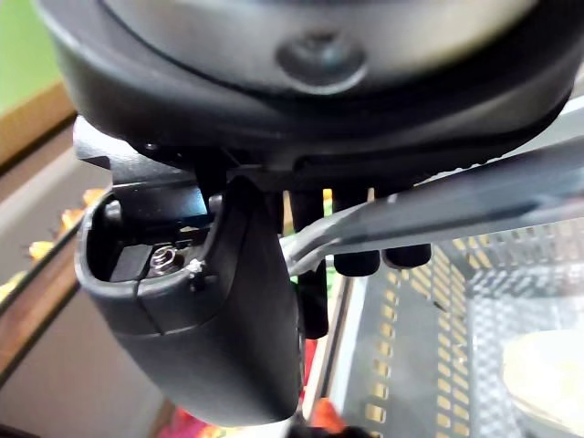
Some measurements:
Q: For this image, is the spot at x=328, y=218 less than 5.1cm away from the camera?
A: no
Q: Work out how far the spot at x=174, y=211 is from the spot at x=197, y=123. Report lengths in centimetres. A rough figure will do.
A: 2cm
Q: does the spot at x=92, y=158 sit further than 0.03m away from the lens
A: yes
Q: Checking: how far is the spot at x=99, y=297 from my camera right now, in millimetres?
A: 52mm
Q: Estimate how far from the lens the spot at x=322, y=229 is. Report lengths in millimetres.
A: 94mm
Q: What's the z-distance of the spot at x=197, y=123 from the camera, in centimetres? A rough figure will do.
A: 5cm
